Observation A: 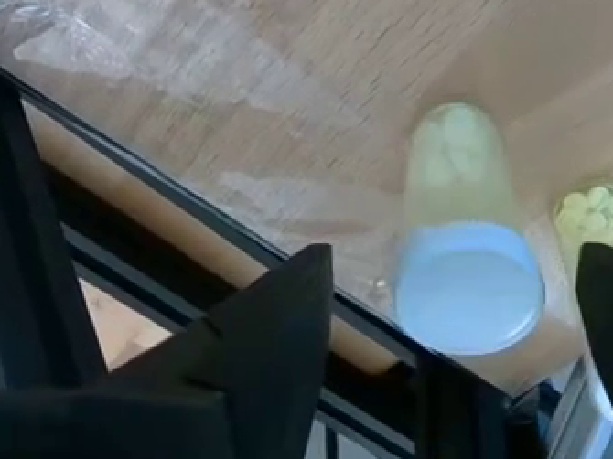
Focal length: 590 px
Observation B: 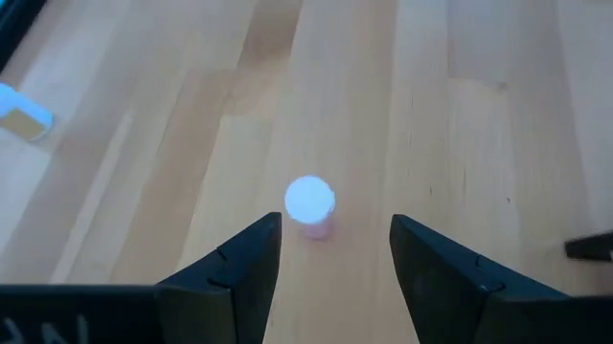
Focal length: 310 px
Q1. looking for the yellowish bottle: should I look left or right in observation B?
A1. left

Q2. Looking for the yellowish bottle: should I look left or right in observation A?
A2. right

